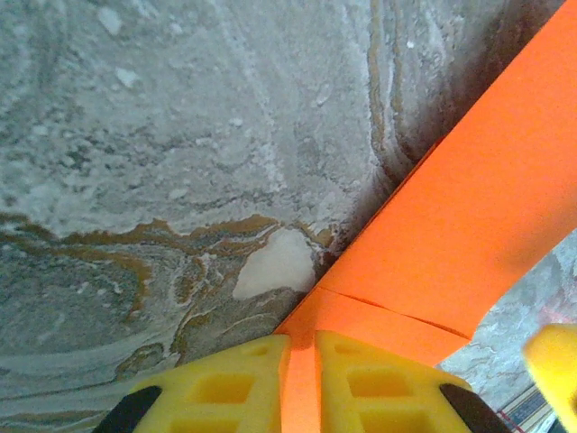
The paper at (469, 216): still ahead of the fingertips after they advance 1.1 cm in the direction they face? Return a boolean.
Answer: True
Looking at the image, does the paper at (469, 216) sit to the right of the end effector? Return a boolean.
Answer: True
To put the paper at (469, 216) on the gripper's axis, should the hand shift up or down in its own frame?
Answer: Up
